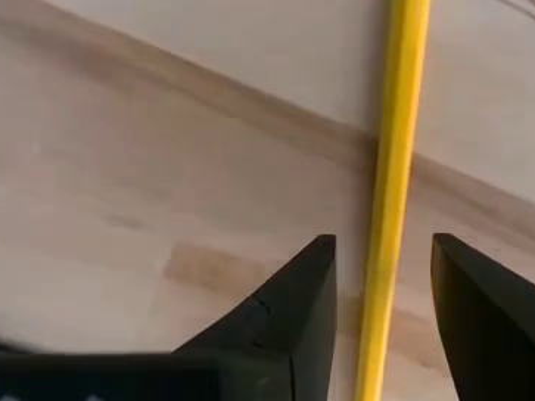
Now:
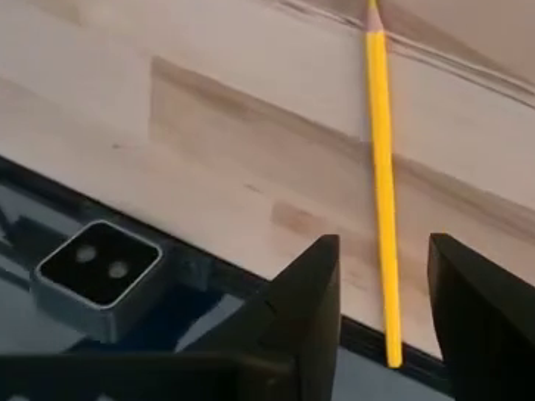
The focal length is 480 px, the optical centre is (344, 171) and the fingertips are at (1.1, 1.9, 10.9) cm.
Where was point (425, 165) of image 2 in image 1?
[452, 167]
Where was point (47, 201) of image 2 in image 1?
out of view
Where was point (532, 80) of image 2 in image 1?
out of view
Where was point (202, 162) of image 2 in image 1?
[12, 171]
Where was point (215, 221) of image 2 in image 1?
[48, 288]
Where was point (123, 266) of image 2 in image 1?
out of view
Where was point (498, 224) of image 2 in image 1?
out of view
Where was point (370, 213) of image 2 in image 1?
[353, 250]
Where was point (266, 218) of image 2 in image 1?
[157, 273]
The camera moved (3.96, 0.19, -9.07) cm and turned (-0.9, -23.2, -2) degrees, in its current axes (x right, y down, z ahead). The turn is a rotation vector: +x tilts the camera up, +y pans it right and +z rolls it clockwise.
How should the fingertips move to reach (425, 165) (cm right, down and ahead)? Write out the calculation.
Match in image 1: (452, 167)
Lens distortion: small
Without the rotation = (452, 167) rotated by (0.9, 23.2, 2) degrees = (691, 166)
Parallax in x = 691 − 425 = 266 px
Pixels from centre = 691 − 344 = 347 px
Depth = (focal length × move right − pixels from centre × move ahead) / parallax = (480 × 3.96 − 347 × (-9.07)) / 266 = (1900.8 − (-3147.29)) / 266 = 5048.09 / 266 = 19.0 cm
Right of the camera = (x − centre x) × depth / focal length = (425 − 344) × 19.0 / 480 = 3.2 cm
Down from the camera = (y − centre y) × depth / focal length = (165 − 171) × 19.0 / 480 = -0.2 cm
From the fingertips = (right, down, depth) − fingertips = (3.2, -0.2, 19.0) − (1.1, 1.9, 10.9) = (2.1, -2.1, 8.1) cm
Between the fingers? no
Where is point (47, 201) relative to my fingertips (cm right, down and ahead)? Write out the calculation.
Match in image 1: out of view, so can't triangulate
Depth by eye ≈ 27.3 cm
Right of the camera = (x − centre x) × depth / focal length = (47 − 344) × 27.3 / 480 = -16.9 cm
Down from the camera = (y − centre y) × depth / focal length = (201 − 171) × 27.3 / 480 = 1.7 cm
From the fingertips = (right, down, depth) − fingertips = (-16.9, 1.7, 27.3) − (1.1, 1.9, 10.9) = (-18.0, -0.2, 16.4) cm
Between the fingers? no
